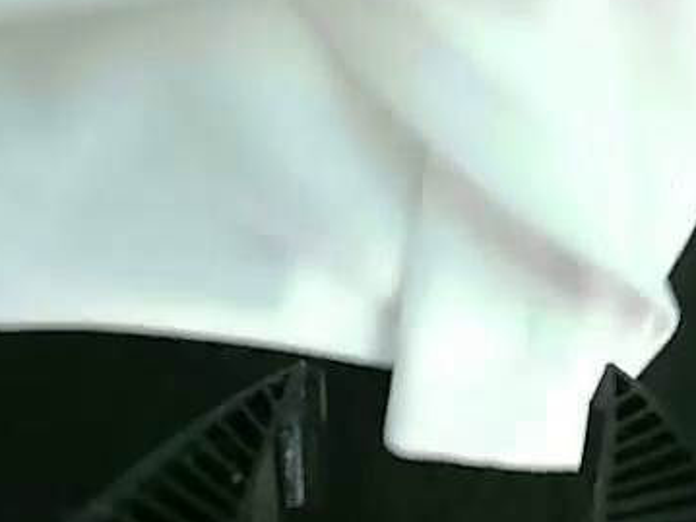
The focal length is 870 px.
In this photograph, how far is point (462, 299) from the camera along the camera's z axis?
0.14 metres

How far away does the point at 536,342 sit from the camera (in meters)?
0.14

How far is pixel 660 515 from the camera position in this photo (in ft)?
0.31

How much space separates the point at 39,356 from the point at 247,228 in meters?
0.04

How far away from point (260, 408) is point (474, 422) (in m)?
0.04

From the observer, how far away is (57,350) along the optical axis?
150 millimetres

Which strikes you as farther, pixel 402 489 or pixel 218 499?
pixel 402 489

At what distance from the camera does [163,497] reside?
0.10m

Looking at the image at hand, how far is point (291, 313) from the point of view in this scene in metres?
0.14

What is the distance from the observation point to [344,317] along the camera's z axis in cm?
14.0

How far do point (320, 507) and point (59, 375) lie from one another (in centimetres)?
5.1

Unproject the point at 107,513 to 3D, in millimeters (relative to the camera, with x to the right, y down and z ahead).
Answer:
(-27, 28, 99)

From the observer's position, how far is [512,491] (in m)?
0.15

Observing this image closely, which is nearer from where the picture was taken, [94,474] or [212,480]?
[212,480]

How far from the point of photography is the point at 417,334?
5.45 inches

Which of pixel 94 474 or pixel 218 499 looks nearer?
pixel 218 499

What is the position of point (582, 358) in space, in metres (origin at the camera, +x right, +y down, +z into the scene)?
(0.038, 0.016, 0.140)

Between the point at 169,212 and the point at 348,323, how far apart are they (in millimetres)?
33

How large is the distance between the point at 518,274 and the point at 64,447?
0.08 metres

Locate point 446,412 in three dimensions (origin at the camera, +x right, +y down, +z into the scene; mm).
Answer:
(16, 25, 142)
